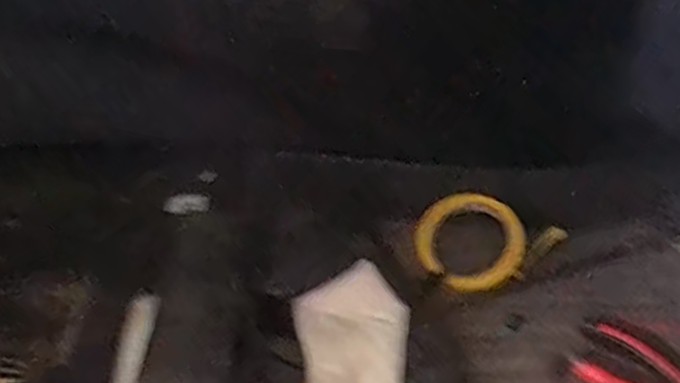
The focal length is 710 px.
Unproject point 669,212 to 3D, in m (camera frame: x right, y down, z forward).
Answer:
(0.321, 0.021, 0.695)

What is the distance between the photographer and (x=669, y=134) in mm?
676

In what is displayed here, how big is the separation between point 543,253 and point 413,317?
158 millimetres

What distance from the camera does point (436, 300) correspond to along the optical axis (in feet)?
2.144

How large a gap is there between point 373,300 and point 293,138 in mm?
197

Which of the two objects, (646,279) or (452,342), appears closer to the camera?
(452,342)

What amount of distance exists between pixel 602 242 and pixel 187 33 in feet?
1.473

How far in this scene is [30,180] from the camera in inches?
27.13

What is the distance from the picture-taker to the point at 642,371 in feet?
1.980

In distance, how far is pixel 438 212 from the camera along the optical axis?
69.2 centimetres

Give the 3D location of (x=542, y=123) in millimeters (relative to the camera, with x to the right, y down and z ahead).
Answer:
(198, -66, 696)

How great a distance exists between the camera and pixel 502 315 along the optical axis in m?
0.664

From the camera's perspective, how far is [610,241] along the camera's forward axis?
28.01 inches

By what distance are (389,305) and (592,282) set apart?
0.226m

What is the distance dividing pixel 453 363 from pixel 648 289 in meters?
0.233

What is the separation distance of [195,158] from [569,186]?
380mm

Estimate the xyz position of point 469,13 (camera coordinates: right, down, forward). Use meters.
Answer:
(0.117, -0.162, 0.647)

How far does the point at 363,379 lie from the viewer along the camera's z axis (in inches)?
22.73

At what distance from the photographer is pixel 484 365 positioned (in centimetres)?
61.9
